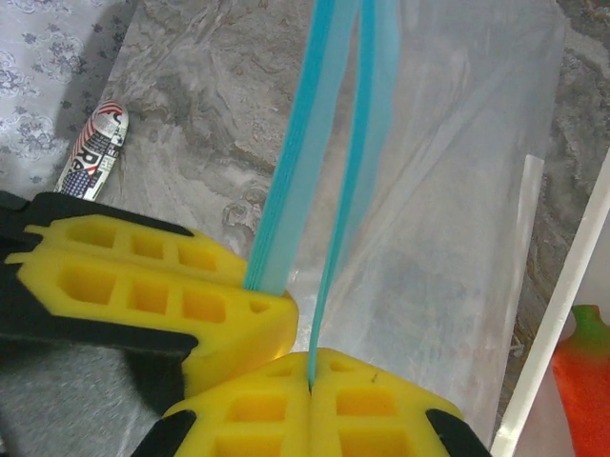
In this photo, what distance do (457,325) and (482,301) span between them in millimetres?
21

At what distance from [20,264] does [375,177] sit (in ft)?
0.75

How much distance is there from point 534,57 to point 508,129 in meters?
0.05

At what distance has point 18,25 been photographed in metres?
0.46

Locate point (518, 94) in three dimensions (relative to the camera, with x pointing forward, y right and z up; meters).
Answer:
(0.230, 0.132, 0.084)

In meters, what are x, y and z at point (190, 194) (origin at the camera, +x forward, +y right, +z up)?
(0.370, -0.116, 0.034)

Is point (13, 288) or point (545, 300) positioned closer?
point (13, 288)

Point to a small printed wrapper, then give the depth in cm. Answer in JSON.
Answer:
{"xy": [93, 147], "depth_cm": 41.9}

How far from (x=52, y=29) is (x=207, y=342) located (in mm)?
589

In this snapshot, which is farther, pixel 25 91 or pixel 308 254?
pixel 25 91

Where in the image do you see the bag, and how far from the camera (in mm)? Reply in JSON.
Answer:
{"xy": [457, 190], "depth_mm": 239}

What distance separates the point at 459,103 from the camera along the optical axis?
0.814 feet

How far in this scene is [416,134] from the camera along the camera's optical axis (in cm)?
26.0

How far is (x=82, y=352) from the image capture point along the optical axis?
61 millimetres

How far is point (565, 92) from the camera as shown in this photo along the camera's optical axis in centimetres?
21.7

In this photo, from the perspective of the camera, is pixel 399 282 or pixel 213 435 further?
pixel 399 282

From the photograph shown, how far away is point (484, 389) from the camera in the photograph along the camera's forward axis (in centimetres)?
21.1

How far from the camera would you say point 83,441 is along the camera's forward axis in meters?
0.07

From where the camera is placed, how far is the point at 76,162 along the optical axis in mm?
423
